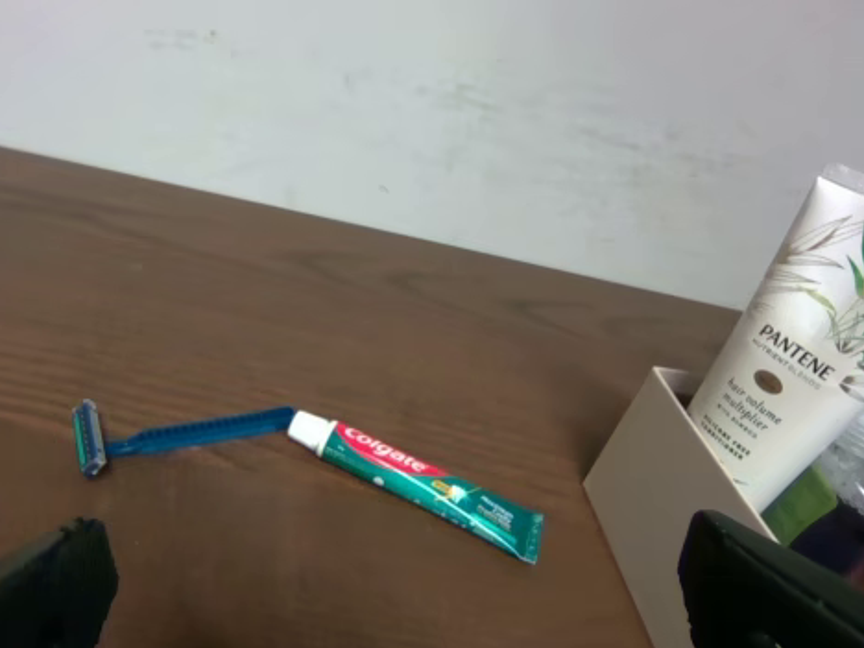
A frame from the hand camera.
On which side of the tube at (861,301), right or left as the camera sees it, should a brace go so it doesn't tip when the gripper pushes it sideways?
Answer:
right
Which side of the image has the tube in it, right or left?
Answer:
right
